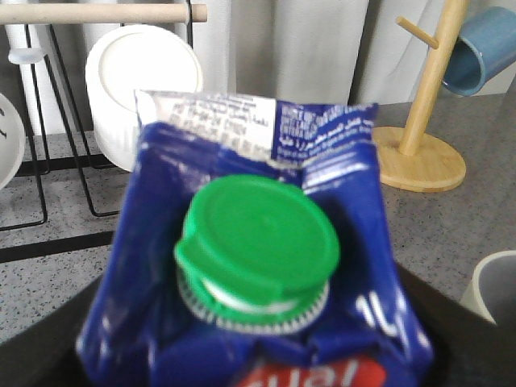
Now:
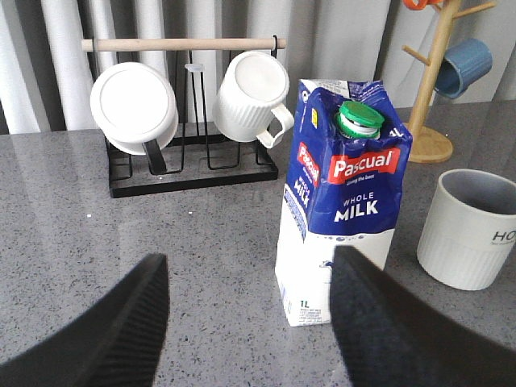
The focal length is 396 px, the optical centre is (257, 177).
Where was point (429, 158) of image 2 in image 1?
[433, 185]
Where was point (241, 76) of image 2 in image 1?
[108, 70]
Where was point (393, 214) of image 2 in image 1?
out of view
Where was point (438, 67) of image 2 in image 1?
[449, 50]
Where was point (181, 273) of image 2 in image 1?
out of view
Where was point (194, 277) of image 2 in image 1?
out of view
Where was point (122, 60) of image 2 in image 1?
out of view
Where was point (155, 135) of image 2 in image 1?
out of view
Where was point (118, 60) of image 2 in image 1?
out of view
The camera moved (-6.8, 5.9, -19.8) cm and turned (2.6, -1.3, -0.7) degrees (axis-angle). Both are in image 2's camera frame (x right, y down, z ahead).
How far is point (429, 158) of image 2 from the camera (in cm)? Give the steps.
Same point in image 1: (433, 185)
Lens distortion: small
Corrected for the turn = (433, 185) rotated by (-2.6, 1.3, 0.7) degrees = (444, 205)
Shift in y = 205 - 158 = 47 px
Pixels from centre = 205 - 177 = 28 px
Depth = (focal length * move down - pixels from centre * move ahead) / shift = (396 * 5.9 - 28 * (-19.8)) / 47 = (2336.4 - (-554.4)) / 47 = 2890.8 / 47 = 61.5 cm
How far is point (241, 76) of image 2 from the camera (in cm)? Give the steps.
Same point in image 1: (108, 70)
Lens distortion: small
Corrected for the turn = (108, 70) rotated by (-2.6, 1.3, 0.7) degrees = (121, 88)
Shift in x = 121 - 241 = -120 px
Pixels from centre = 121 - 257 = -136 px
Depth = (focal length * move right - pixels from centre * move ahead) / shift = (396 * (-6.8) - (-136) * (-19.8)) / (-120) = (-2692.8 - 2692.8) / (-120) = -5385.6 / (-120) = 44.9 cm
